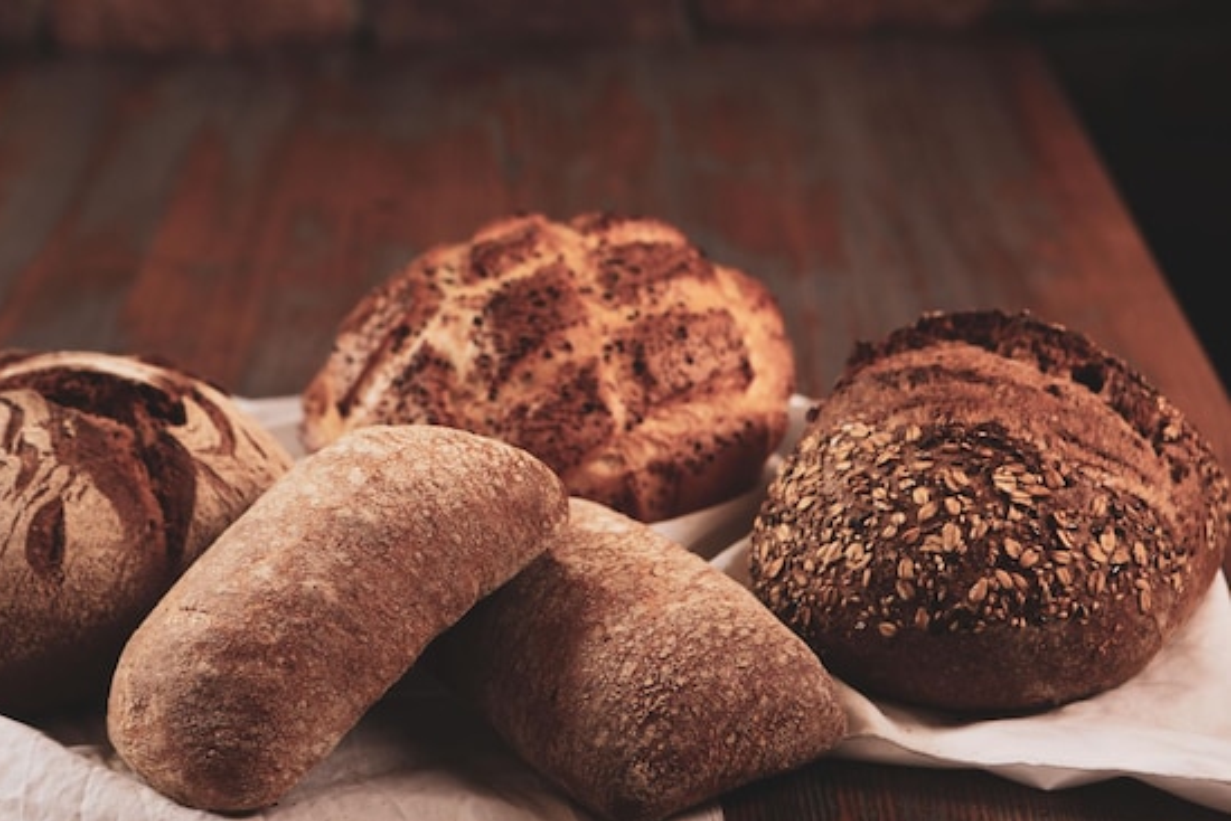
the round bread loaf located at [576, 359] max extent: 7.1 inches.
distance from camera to the oblong bread roll located at [318, 607]: 34.6 inches.
the round bread loaf located at [576, 359] distance from lens: 41.1 inches.
the oblong bread roll located at [318, 607] width estimate: 2.9 inches.
